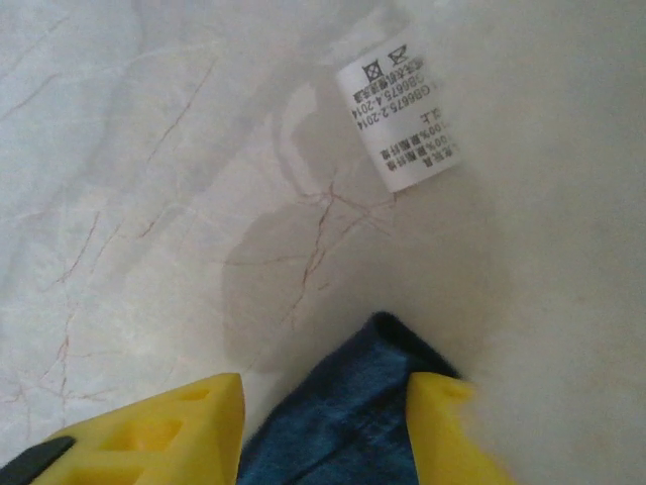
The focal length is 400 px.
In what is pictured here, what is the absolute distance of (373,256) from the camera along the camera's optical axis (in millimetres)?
86

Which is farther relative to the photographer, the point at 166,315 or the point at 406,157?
the point at 166,315

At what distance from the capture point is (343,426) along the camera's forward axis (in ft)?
0.31

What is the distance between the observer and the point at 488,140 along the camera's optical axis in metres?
0.07

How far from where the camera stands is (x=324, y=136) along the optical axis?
80mm

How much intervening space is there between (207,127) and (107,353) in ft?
0.22

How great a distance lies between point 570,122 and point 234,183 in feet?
0.22

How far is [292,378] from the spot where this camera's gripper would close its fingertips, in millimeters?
10

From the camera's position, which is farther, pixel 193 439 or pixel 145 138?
pixel 145 138

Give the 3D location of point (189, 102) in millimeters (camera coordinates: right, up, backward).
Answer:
(-27, 29, -81)

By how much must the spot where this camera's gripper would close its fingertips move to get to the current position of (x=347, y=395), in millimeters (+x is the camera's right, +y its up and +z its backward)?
(5, -1, 0)

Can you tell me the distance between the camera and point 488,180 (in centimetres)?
7.7

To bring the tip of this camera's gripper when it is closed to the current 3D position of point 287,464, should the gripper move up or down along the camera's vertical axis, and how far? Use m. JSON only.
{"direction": "down", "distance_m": 0.022}

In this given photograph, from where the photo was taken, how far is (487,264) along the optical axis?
83 mm

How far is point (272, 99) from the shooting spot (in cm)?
7.9

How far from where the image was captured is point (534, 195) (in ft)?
0.25

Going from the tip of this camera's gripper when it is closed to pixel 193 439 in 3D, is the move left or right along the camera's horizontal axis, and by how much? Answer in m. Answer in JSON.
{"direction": "left", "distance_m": 0.021}

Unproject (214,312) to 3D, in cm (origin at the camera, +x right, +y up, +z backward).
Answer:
(-2.5, -1.7, -9.6)

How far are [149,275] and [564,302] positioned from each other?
9.4 cm

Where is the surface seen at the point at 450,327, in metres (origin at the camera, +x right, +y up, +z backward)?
(0.030, -0.019, -0.088)

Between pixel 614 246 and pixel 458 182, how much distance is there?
0.03 metres

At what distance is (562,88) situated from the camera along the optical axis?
71mm

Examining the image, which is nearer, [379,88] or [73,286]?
[379,88]

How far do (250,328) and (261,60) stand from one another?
6.0cm

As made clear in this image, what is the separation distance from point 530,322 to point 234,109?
7.7cm
